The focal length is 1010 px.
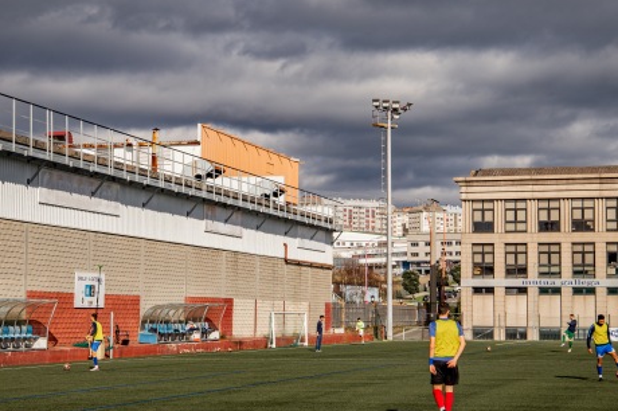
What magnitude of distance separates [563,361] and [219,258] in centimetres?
2675

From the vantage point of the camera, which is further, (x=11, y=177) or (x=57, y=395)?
(x=11, y=177)

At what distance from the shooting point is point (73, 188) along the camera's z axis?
47.7 m

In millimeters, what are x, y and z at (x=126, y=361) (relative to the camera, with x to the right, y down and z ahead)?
(-7125, 6128, 39430)

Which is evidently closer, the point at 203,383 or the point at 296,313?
the point at 203,383

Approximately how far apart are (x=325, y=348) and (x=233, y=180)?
797 inches

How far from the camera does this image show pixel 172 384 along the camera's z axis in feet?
83.2

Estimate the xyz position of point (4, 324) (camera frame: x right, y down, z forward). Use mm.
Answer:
(-12752, 4985, 42039)

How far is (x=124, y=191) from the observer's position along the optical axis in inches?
2067

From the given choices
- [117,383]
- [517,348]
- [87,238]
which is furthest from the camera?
[517,348]

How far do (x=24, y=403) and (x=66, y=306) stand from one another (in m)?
27.3

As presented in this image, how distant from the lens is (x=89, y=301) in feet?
157

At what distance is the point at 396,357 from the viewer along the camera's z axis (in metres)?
43.7

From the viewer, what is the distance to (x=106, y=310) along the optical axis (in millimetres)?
49523

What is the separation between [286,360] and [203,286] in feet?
65.8

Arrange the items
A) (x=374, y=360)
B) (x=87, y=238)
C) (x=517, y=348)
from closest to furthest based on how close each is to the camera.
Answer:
1. (x=374, y=360)
2. (x=87, y=238)
3. (x=517, y=348)

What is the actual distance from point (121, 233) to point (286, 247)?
2273 cm

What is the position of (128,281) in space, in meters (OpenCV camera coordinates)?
(-9.27, 3.89, 51.68)

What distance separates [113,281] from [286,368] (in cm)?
1906

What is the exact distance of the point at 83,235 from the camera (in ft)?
158

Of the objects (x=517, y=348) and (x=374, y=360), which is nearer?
(x=374, y=360)

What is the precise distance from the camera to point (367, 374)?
30.5 m

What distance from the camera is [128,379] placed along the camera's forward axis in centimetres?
2746
